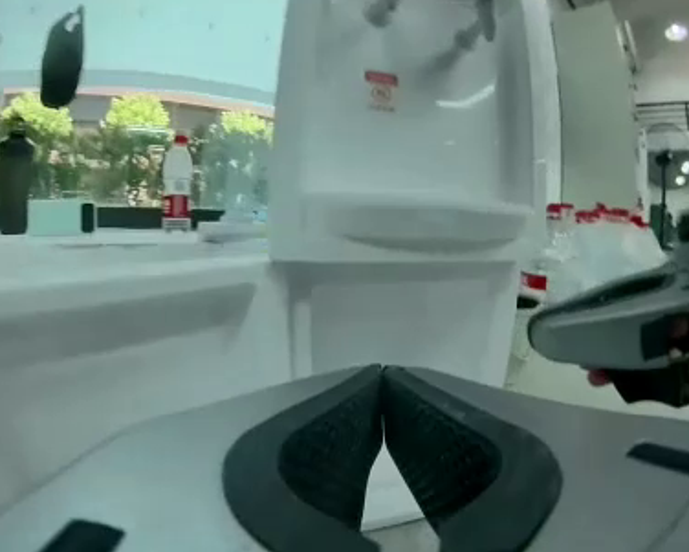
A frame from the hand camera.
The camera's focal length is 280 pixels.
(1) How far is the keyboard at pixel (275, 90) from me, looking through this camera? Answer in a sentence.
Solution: I can't see the keyboard here.
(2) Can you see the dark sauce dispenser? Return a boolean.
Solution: False
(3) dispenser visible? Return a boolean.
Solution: True
